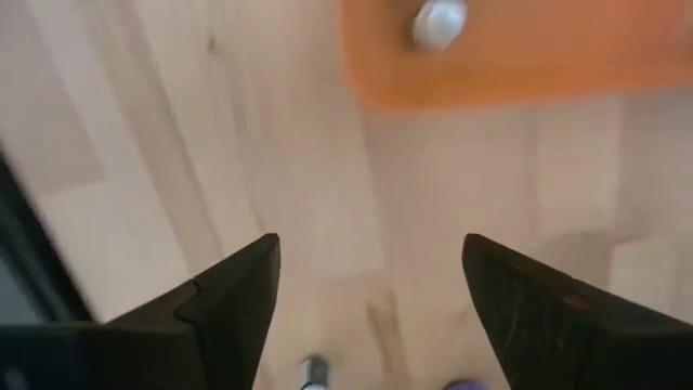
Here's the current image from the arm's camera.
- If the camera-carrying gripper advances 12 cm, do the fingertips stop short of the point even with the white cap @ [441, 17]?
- No.
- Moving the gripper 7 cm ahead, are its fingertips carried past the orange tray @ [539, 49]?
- No.
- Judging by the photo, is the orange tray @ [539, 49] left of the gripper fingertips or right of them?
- Right.
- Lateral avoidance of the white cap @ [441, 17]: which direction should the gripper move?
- Left.
